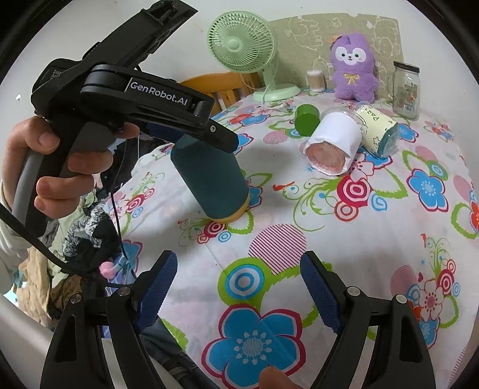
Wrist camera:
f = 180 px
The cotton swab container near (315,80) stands 7.2 cm high.
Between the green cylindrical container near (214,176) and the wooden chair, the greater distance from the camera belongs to the wooden chair.
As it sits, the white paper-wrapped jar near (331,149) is 6.9 cm tall.
